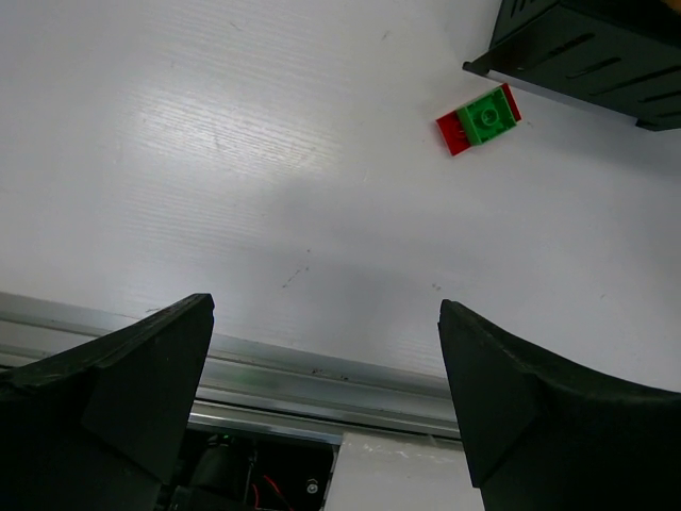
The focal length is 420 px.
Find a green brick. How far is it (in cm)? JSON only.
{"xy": [485, 117], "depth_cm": 32.2}
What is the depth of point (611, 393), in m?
0.064
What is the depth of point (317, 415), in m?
0.392
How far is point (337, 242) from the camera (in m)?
0.355
